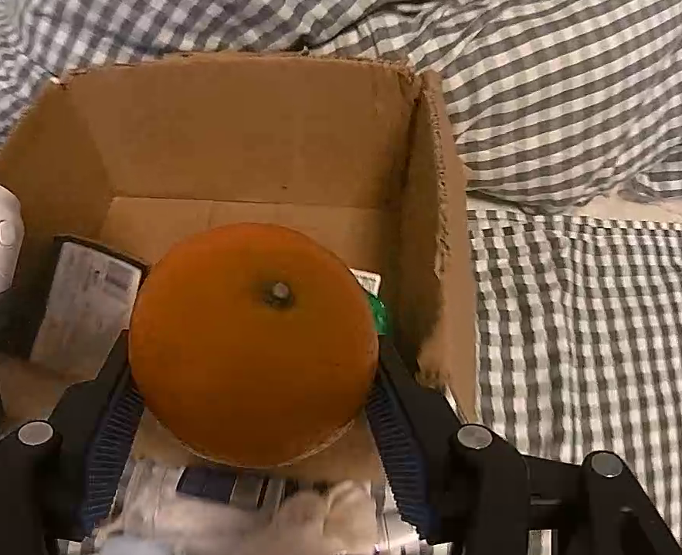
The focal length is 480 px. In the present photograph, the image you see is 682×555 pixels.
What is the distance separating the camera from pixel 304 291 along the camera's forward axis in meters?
0.100

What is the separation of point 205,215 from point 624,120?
33.6 centimetres

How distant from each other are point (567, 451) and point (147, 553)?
0.897ft

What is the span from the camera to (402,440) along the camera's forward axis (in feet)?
0.302

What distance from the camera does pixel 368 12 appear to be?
291mm

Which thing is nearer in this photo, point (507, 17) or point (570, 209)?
point (507, 17)

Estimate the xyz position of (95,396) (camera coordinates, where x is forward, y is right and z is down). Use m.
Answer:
(0.085, -0.048, 0.025)

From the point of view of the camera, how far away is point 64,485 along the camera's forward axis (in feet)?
0.215

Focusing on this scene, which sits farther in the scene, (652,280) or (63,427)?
(652,280)

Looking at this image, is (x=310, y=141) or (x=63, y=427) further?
(x=310, y=141)

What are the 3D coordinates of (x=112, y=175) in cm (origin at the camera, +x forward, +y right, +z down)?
(33.0, -17.5, -7.7)

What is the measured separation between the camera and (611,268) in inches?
14.21

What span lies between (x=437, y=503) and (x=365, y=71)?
25.4cm

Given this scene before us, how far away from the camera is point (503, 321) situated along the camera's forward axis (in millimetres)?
337

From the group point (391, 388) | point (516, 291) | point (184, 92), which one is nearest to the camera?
point (391, 388)

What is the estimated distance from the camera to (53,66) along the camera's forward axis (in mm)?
267

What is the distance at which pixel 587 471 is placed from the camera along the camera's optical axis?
0.247 ft

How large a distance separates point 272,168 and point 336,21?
0.378 feet

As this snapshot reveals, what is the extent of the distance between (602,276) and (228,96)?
12.80 inches

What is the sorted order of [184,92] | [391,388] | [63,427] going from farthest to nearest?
[184,92] → [391,388] → [63,427]

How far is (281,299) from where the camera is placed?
98 mm

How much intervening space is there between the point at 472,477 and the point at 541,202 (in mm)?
336

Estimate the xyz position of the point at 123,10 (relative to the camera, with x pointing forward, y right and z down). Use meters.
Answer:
(0.250, -0.137, -0.174)
